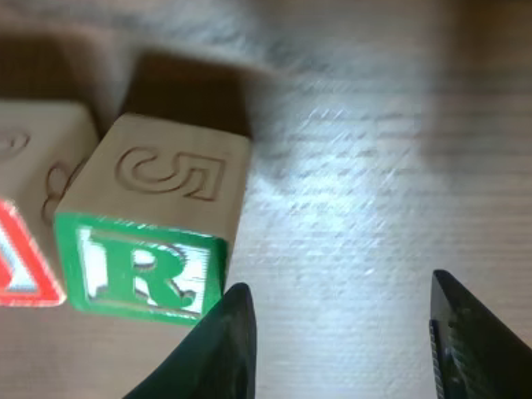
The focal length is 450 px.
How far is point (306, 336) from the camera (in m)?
0.151
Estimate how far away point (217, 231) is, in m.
0.079
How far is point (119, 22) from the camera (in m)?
0.085
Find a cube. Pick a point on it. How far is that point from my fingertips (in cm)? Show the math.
Where the fingertips would meet: at (328, 313), depth ~ 9.5 cm
Cube: at (148, 211), depth ~ 8.0 cm
Forward = object depth - fingertip depth = 8.0 - 9.5 = -1.5 cm
Right of the fingertips ~ -3.2 cm
Down from the fingertips ~ -2.4 cm
Distance = sqrt(forward**2 + right**2 + down**2) = sqrt((-1.5)**2 + (-3.2)**2 + (-2.4)**2) = 4.3 cm
